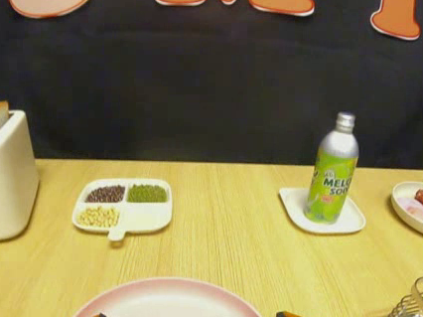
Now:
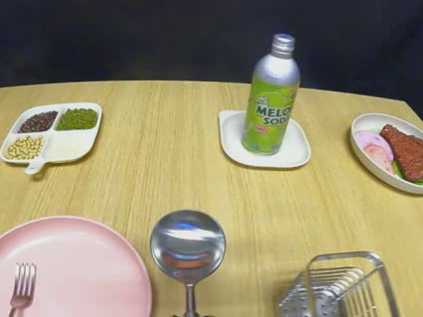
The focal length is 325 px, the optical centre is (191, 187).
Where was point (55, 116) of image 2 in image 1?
[122, 190]
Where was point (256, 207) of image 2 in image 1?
[332, 265]
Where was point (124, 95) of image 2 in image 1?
[184, 175]
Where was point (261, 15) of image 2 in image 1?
[302, 102]
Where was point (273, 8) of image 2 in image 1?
[312, 95]
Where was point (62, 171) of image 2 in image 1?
[141, 240]
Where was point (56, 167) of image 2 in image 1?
[134, 236]
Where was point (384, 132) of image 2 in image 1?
[418, 196]
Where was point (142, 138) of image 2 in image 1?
[214, 212]
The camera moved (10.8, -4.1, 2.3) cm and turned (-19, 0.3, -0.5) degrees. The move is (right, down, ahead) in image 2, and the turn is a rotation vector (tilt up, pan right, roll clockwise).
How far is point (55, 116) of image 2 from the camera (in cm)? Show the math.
Same point in image 1: (122, 190)
Lens distortion: too large to triangulate
Estimated depth ≈ 50.0 cm
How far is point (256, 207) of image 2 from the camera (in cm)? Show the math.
Same point in image 1: (332, 265)
Lens distortion: too large to triangulate
Estimated depth ≈ 39.0 cm
